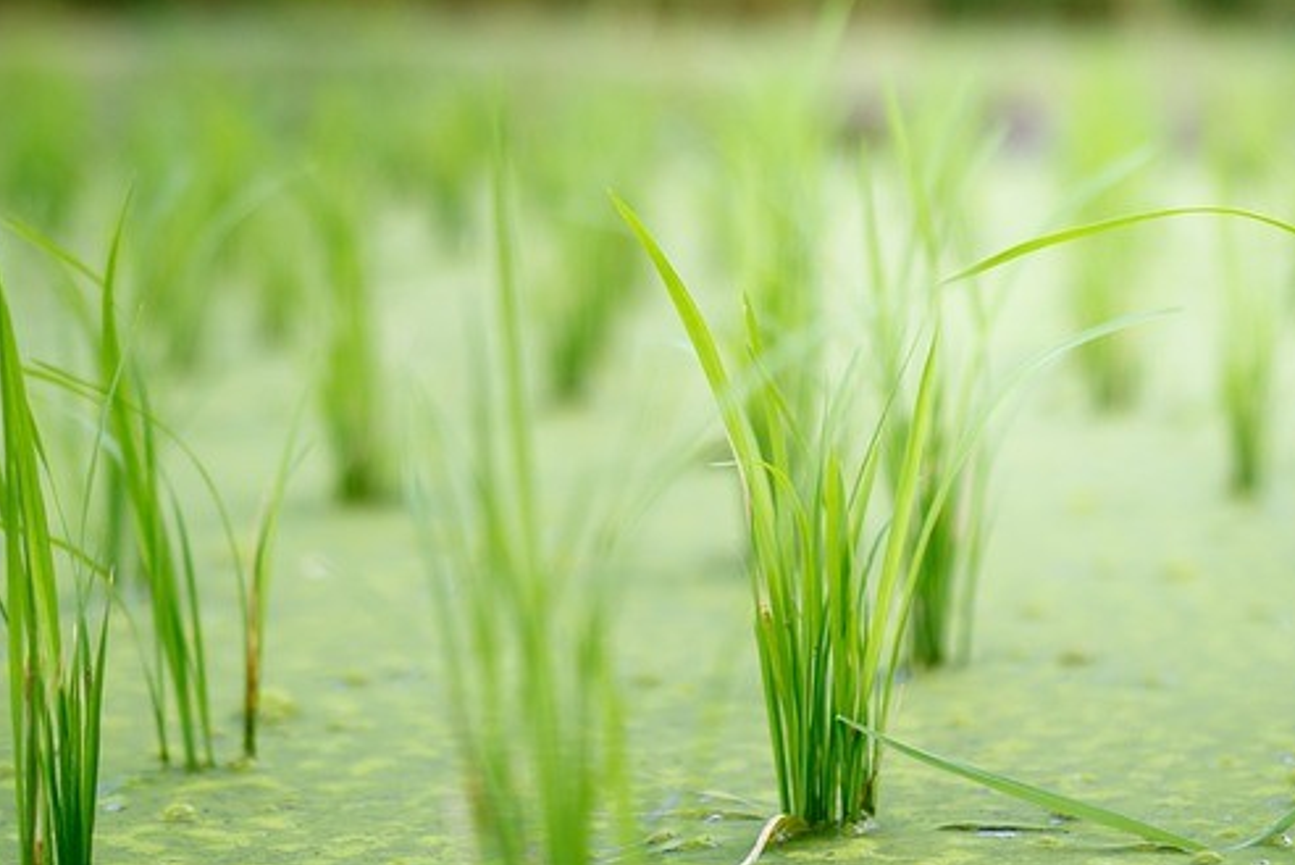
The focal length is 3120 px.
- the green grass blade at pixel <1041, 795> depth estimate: 1215 millimeters
